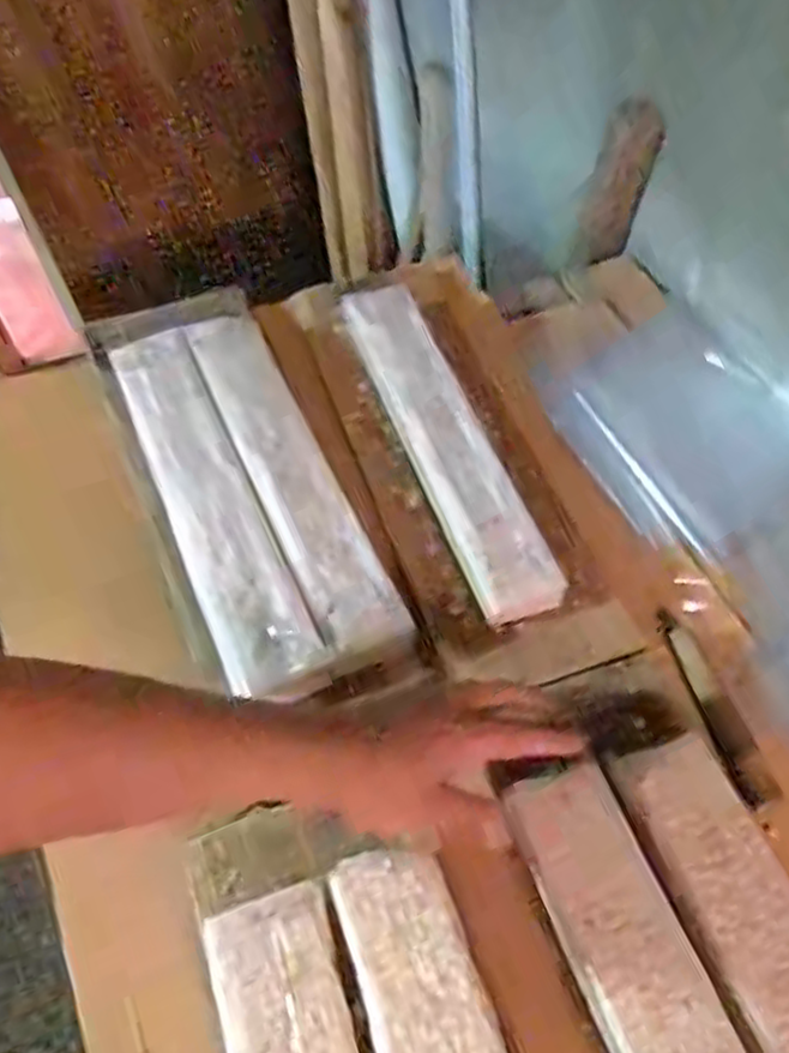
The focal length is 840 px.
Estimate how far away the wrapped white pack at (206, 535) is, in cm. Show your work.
Endpoints: (129, 342), (286, 685)
True size: about 29.7 cm
Size in pixels = sqrt((286 - 129)^2 + (685 - 342)^2) = 377 px
Distance from the camera = focal length * true size / size in pixels = 840 * 29.7 / 377 = 66.2 cm
